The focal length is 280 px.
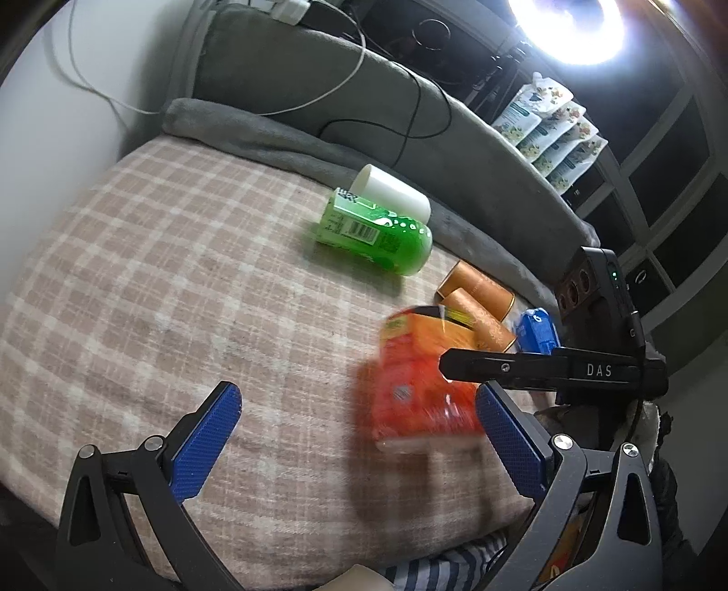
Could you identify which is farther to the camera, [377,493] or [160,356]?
[377,493]

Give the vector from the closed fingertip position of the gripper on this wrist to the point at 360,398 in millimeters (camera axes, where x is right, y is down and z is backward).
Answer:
(2, 43, -88)

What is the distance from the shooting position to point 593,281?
0.14 m

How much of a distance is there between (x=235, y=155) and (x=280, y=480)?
0.37 meters

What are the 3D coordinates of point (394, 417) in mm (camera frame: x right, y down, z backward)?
(22, 69, -158)

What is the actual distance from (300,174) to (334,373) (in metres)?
0.27

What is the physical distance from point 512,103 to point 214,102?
0.60 metres

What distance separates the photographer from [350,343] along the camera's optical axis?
246 millimetres

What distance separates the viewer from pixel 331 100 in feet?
1.01

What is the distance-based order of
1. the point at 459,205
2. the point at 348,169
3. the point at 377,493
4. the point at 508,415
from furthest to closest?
1. the point at 459,205
2. the point at 348,169
3. the point at 377,493
4. the point at 508,415

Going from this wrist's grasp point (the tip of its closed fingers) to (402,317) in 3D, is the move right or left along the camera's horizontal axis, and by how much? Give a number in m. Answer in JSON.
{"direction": "right", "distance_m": 0.032}

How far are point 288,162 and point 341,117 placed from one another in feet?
0.33

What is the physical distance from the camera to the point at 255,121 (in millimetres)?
295

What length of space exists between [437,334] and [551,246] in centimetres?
45.7

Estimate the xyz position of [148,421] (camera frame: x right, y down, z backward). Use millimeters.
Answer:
(-133, 75, -128)

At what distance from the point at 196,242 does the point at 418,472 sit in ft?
0.92

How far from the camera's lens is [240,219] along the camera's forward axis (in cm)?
26.0

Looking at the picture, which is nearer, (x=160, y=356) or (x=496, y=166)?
(x=160, y=356)

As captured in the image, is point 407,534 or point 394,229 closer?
point 407,534

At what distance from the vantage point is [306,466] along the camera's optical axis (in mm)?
166

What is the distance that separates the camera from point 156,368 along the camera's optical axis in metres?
0.15

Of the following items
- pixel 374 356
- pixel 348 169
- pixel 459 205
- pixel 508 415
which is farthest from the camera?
pixel 459 205

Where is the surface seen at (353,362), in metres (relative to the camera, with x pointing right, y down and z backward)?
(-0.004, 0.051, -0.236)

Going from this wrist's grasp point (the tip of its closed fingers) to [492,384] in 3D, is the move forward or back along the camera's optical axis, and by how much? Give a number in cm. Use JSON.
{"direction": "back", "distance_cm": 2.9}

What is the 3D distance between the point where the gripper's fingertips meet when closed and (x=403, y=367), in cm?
5.5

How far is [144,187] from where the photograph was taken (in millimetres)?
216

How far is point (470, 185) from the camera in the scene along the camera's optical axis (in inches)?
15.54
